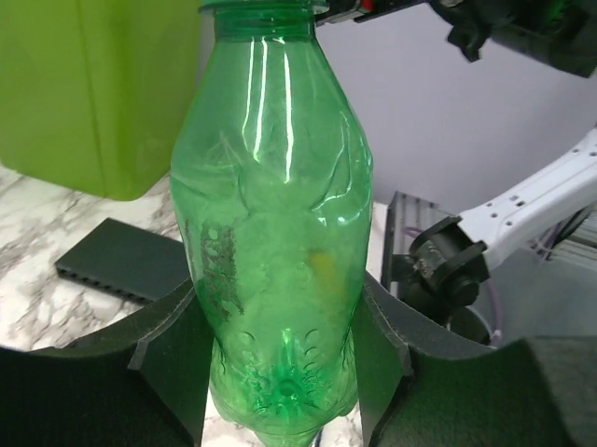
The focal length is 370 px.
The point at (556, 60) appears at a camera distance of 248 mm.
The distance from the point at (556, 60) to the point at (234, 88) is 264 mm.
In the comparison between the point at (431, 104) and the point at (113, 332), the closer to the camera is the point at (113, 332).
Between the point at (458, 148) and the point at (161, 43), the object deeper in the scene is the point at (458, 148).
